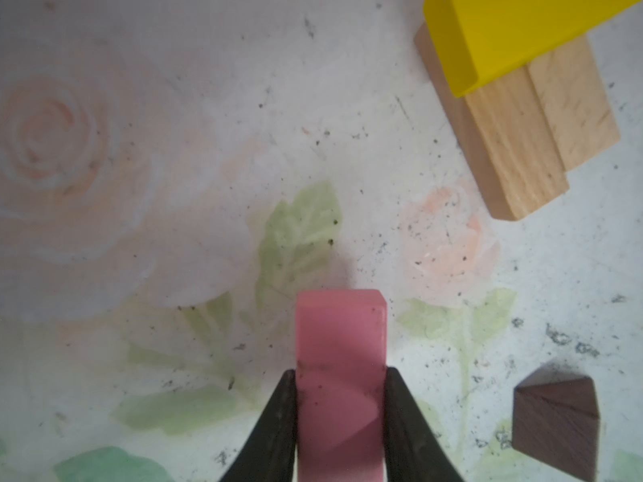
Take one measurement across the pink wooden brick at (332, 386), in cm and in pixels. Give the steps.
True size ≈ 2.7 cm
Edge pixels: (297, 386), (383, 386)
Apparent size = 383 - 297 = 86 px
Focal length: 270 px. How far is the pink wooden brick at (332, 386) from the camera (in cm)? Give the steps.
Distance = focal length * true size / apparent size = 270 * 2.7 / 86 = 8.5 cm
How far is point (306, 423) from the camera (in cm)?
8.3
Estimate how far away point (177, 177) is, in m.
0.10
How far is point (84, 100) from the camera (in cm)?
9.4
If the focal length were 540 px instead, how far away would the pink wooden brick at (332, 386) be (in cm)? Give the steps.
Distance = focal length * true size / apparent size = 540 * 2.7 / 86 = 17.0 cm
